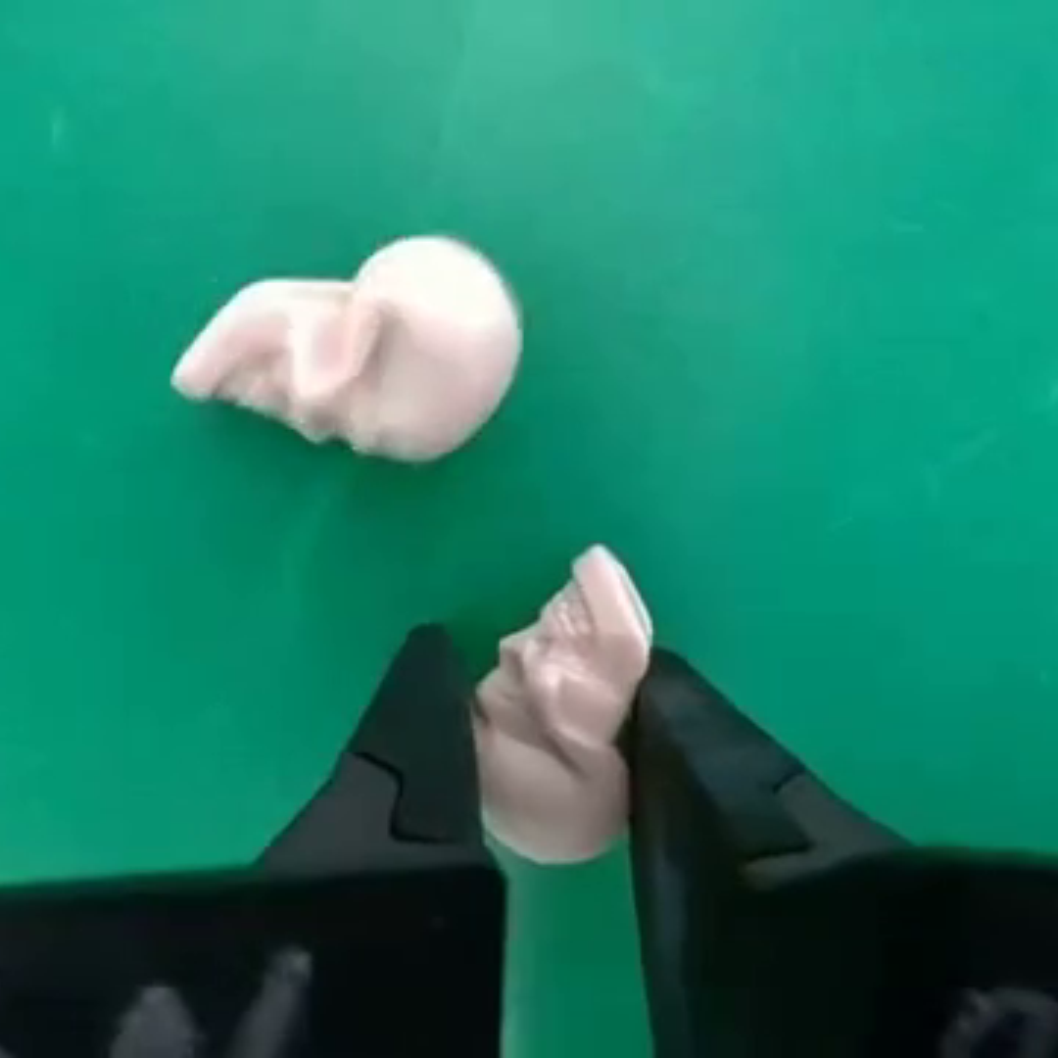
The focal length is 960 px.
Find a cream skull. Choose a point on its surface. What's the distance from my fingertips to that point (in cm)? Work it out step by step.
Where the fingertips would meet: at (555, 693), depth ≈ 10.9 cm
Cream skull: at (371, 357), depth ≈ 10.3 cm
Forward = object depth - fingertip depth = 10.3 - 10.9 = -0.6 cm
Right of the fingertips ≈ -2.0 cm
Down from the fingertips ≈ -3.7 cm
Total distance = √(forward² + right² + down²) = √((-0.6)² + (-2.0)² + (-3.7)²) = 4.2 cm
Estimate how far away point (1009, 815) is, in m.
0.128
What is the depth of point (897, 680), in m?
0.124
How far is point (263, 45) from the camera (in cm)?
10.7
